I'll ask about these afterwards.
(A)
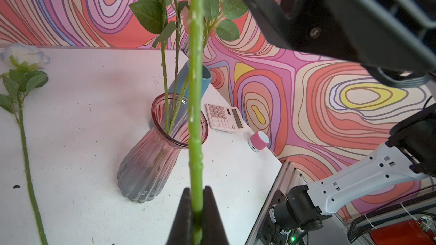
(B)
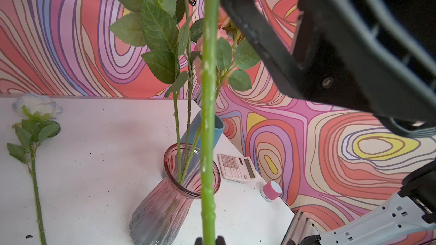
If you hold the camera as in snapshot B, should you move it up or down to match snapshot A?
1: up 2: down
2
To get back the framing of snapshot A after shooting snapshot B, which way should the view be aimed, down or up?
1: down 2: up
1
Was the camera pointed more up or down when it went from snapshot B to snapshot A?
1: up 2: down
2
